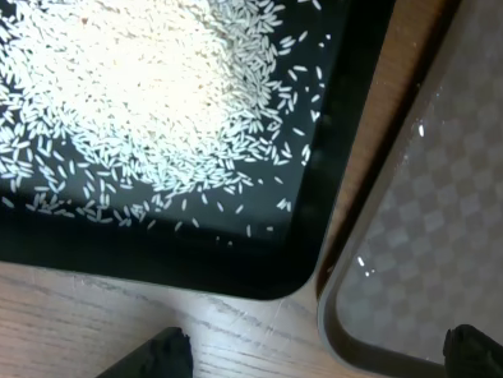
Input: Is the black tray seen at <262, 267> still farther away than 0.06 m along the line the tool tip is pointing? Reply YES or NO.
Output: YES
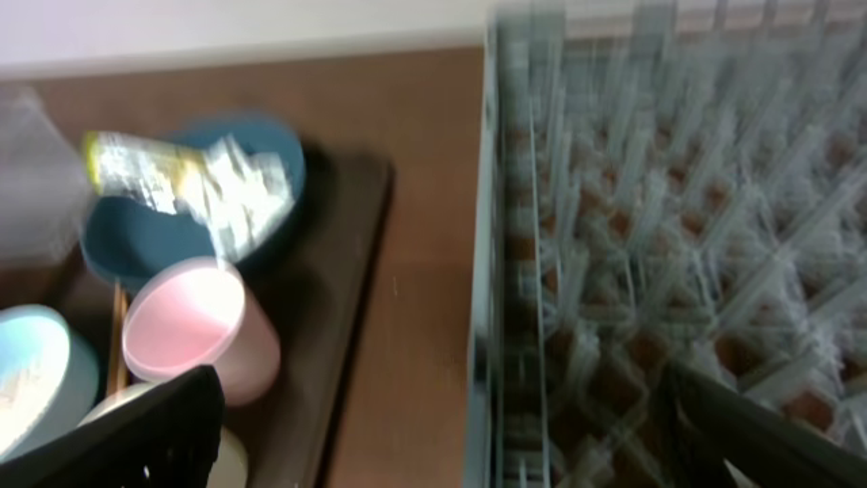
Input: Is the bowl seen at <137, 239> still farther away than 0.2 m along the line the tool tip is pointing? Reply YES or NO.
Output: YES
